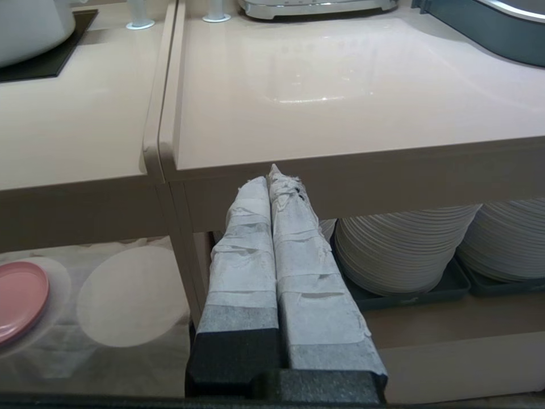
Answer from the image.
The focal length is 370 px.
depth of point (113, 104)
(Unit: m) 0.453 metres
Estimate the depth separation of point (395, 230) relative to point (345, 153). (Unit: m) 0.295 metres
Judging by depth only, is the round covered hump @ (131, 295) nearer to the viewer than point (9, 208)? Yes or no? no
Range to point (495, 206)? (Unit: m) 0.733 metres
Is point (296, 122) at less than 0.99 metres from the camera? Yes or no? yes
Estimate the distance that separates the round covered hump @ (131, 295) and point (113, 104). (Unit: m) 0.420 metres
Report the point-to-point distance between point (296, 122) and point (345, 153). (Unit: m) 0.076 metres
